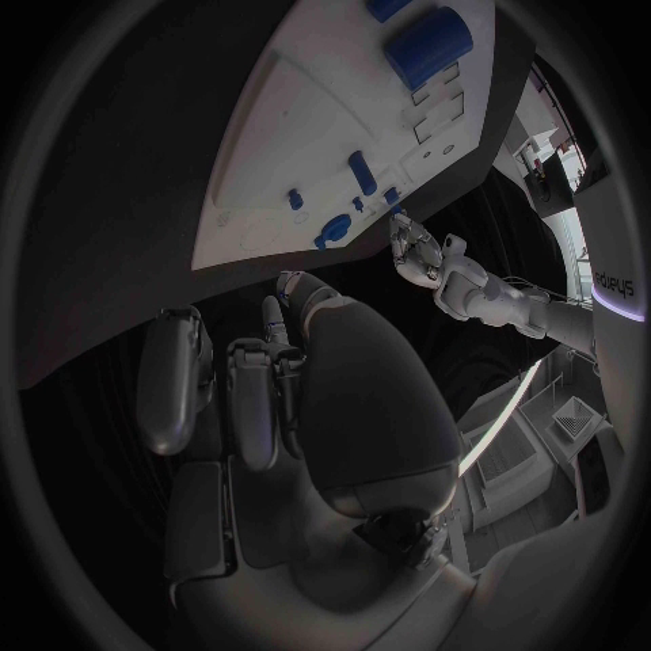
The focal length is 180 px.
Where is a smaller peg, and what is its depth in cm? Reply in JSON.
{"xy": [362, 170], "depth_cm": 15.1}
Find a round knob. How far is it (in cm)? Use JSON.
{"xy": [334, 227], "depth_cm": 30.0}
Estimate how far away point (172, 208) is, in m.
0.11
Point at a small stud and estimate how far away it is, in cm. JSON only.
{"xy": [294, 200], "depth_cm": 16.0}
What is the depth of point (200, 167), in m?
0.10
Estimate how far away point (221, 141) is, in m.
0.09
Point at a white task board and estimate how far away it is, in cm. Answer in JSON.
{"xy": [341, 124], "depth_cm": 11.1}
